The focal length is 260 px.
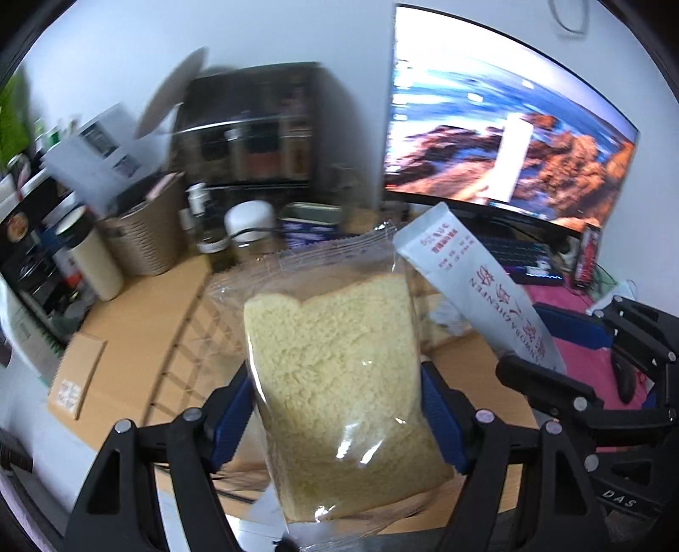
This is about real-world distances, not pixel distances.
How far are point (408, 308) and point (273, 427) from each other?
0.265ft

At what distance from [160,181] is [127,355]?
0.299m

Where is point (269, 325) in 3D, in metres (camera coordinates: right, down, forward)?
(-0.029, 0.016, 0.110)

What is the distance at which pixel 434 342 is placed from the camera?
0.316 meters

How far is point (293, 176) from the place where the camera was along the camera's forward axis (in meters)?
0.395

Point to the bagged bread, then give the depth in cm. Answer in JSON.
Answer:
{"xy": [340, 382], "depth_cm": 10.3}

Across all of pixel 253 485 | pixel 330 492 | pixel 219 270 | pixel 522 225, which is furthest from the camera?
pixel 522 225

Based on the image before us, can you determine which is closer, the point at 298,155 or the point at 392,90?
the point at 392,90

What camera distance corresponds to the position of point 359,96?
0.406 meters

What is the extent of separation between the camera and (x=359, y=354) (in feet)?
0.351

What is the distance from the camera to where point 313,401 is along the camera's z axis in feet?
0.332

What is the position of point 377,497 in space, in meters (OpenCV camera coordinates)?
(0.018, 0.094, 0.088)

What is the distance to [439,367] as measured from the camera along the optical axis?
0.309 metres

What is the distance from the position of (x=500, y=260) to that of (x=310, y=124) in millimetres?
411

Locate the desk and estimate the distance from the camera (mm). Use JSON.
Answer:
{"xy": [149, 323], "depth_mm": 337}

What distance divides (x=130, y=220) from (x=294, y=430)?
1.333 ft

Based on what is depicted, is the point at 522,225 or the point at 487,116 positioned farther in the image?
the point at 522,225

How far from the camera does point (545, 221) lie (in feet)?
1.260

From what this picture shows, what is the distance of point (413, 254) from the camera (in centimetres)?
12.0
